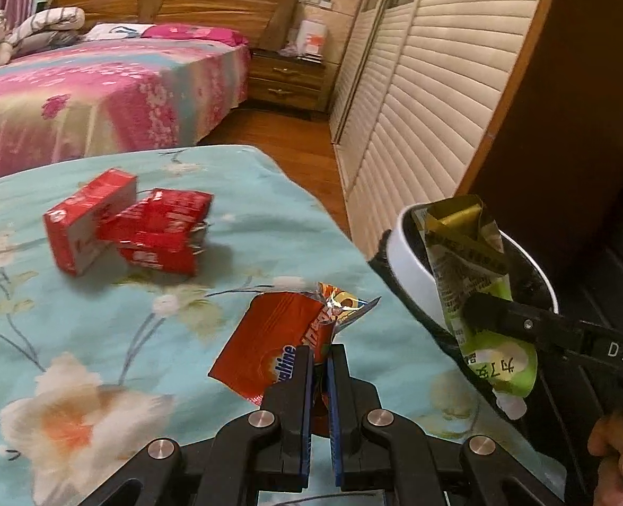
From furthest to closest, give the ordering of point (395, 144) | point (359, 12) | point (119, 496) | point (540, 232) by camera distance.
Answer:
point (359, 12) → point (395, 144) → point (540, 232) → point (119, 496)

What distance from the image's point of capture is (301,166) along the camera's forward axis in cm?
151.3

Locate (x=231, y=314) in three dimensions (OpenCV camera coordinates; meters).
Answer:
(-0.055, 0.042, 0.226)

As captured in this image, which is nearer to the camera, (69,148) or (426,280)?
(426,280)

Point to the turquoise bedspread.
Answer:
(23, 333)

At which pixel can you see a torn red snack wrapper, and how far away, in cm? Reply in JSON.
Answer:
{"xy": [272, 343], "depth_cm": 11.6}

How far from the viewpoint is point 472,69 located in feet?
1.860

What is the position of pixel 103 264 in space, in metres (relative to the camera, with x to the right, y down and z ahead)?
(-0.161, 0.008, 0.225)

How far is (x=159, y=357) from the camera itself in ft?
0.600

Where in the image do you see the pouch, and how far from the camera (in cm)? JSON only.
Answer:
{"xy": [468, 290], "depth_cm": 16.6}

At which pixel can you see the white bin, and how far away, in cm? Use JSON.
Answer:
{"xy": [407, 253], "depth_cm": 28.3}

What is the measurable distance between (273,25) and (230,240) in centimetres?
210.6

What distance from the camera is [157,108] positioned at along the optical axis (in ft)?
2.432

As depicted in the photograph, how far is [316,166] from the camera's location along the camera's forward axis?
5.136 feet

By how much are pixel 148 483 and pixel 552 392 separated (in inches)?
27.85

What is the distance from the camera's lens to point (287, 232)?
310 mm

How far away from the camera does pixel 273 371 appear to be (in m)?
0.113

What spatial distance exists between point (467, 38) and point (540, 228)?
0.466 meters

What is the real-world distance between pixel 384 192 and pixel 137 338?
89.5 centimetres

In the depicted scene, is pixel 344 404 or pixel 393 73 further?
pixel 393 73

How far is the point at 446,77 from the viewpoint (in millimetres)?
676
